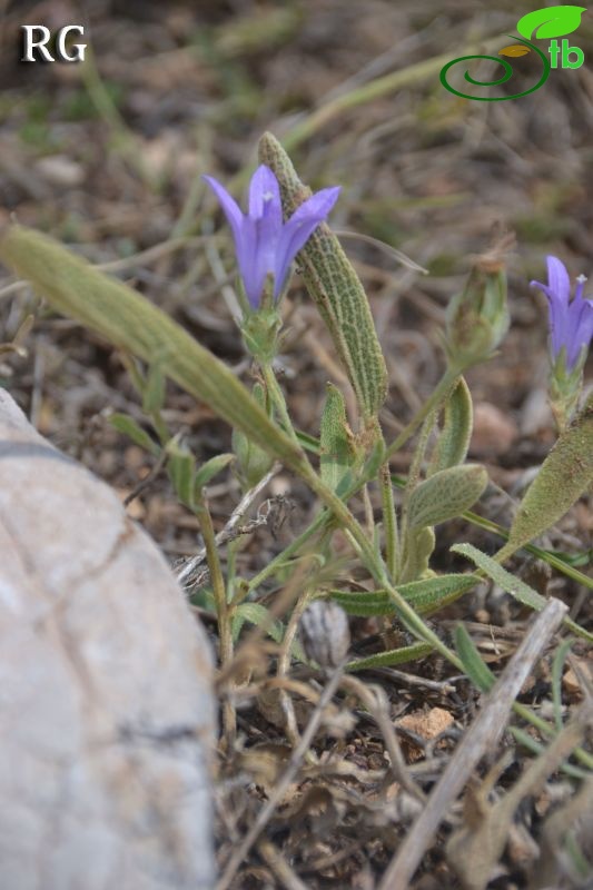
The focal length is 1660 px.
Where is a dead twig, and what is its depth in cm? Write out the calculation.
Location: (227, 528)
Edges: (179, 582), (279, 465)
Size in the image = √((279 - 179)² + (582 - 465)²) = 154 px
Real size ≈ 2.1 cm
Depth = focal length · real size / size in the image = 1660 · 2.1 / 154 = 22.6 cm
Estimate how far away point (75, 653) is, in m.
0.179
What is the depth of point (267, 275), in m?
0.203
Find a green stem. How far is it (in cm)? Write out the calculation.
Location: (220, 611)
Edges: (203, 502), (229, 749)
Size in the image = √((229 - 203)² + (749 - 502)²) = 248 px
Real size ≈ 3.1 cm
Depth = focal length · real size / size in the image = 1660 · 3.1 / 248 = 20.8 cm
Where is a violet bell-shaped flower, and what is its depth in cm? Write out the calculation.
Location: (269, 230)
Edges: (250, 306), (275, 176)
Size in the image = √((275 - 250)² + (306 - 176)²) = 132 px
Real size ≈ 1.6 cm
Depth = focal length · real size / size in the image = 1660 · 1.6 / 132 = 20.1 cm
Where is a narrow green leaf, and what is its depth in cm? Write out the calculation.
Location: (335, 290)
Edges: (268, 132), (375, 422)
Size in the image = √((375 - 268)² + (422 - 132)²) = 309 px
Real size ≈ 4.1 cm
Depth = focal length · real size / size in the image = 1660 · 4.1 / 309 = 22.0 cm
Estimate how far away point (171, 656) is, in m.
0.181
